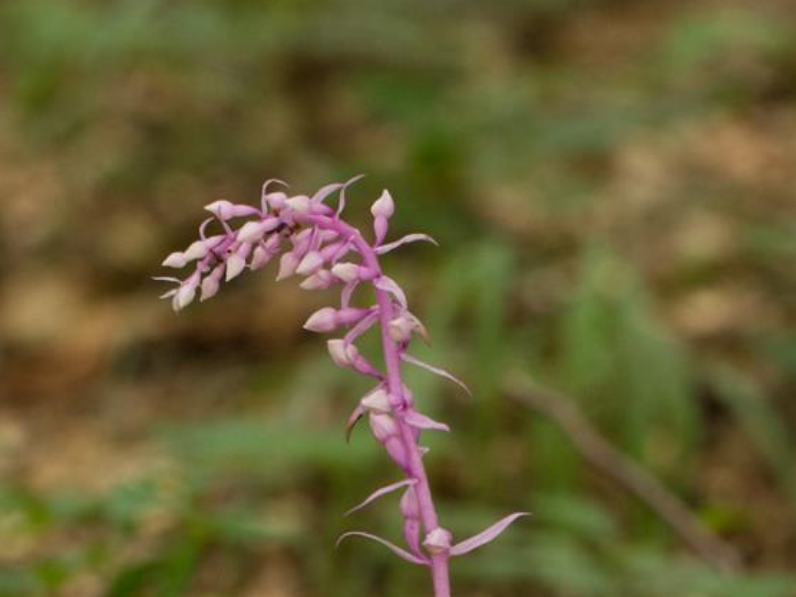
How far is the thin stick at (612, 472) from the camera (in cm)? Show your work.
Opposite edges: (517, 378), (733, 570)
Real span ~ 9.7 cm
Span in pixels = sqrt((733 - 517)**2 + (570 - 378)**2) = 289 px
Focal length ~ 5150 px
Distance from the camera = focal length * real span / span in pixels = 5150 * 9.7 / 289 = 172.9 cm
